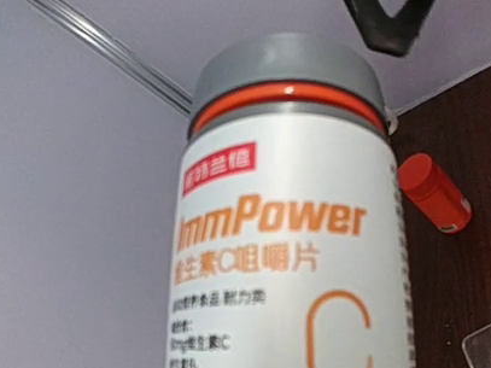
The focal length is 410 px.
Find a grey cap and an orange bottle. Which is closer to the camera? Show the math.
Grey cap: pixel (275, 57), depth ≈ 8.2 cm
Orange bottle: pixel (424, 179), depth ≈ 43.8 cm
Depths: 8.2 < 43.8
Closer to the camera: grey cap
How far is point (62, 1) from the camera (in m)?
0.708
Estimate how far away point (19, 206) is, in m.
0.575
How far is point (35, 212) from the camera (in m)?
0.591
